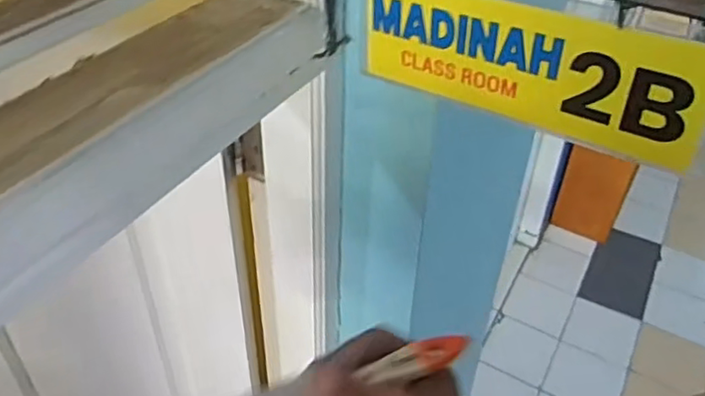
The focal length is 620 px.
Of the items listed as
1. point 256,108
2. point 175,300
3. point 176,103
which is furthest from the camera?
point 175,300

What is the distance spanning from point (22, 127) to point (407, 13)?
1.024 feet

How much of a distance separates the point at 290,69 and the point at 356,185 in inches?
8.50

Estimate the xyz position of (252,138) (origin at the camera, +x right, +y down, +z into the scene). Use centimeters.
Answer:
(-11.8, -7.0, 71.6)

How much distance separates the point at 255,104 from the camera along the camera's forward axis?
511 millimetres

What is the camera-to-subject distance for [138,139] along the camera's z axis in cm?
40.1

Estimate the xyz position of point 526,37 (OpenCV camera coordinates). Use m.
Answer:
(0.133, -0.122, 0.472)

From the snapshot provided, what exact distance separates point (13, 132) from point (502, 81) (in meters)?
0.36

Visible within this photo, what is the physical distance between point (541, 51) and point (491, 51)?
0.04 m

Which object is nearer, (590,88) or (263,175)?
(590,88)

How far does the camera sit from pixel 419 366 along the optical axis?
0.37m

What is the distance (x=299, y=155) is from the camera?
26.00 inches

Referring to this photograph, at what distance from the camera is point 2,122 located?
39.7cm

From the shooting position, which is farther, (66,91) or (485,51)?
(485,51)

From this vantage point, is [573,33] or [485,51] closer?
[573,33]

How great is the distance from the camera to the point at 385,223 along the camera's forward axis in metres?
0.74

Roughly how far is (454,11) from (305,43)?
0.445 feet

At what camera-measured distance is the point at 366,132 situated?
0.66 m

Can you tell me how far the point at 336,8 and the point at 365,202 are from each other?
24.2 centimetres

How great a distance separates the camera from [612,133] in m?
0.48

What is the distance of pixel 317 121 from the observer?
0.63 m

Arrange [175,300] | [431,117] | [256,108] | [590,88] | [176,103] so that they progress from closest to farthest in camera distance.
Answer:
[176,103] → [590,88] → [256,108] → [431,117] → [175,300]

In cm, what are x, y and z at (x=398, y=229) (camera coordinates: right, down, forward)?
(5.5, 3.7, 73.8)
